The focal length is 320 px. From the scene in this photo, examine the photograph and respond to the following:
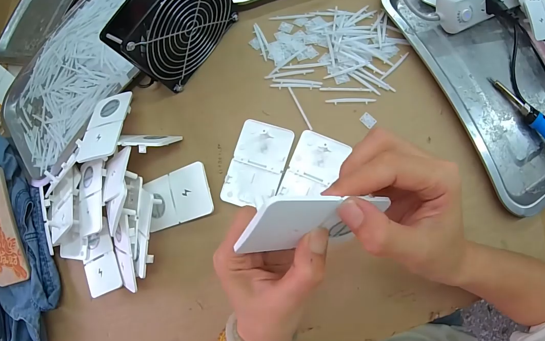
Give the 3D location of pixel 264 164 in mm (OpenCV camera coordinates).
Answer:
(-8, -6, 311)

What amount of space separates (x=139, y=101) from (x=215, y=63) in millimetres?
100

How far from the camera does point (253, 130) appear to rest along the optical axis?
320 mm

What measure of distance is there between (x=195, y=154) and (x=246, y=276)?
0.173 meters

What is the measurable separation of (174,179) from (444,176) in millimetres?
249

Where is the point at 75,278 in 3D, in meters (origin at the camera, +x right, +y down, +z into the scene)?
(-0.258, 0.128, 0.331)

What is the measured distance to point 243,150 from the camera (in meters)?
0.317

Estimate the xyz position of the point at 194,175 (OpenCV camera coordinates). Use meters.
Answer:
(-0.076, 0.004, 0.303)

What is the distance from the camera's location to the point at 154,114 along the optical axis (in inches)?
13.48

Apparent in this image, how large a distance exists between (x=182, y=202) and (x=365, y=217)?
204 millimetres

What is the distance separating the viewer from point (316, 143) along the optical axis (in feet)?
1.012

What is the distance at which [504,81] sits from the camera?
0.941ft

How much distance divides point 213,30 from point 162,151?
145mm

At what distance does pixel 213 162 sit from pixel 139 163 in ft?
0.303

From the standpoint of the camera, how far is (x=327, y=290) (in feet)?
0.947

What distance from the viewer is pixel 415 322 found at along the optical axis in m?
0.273

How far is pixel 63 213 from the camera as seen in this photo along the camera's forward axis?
302 millimetres

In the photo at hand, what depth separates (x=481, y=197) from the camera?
28.1 centimetres
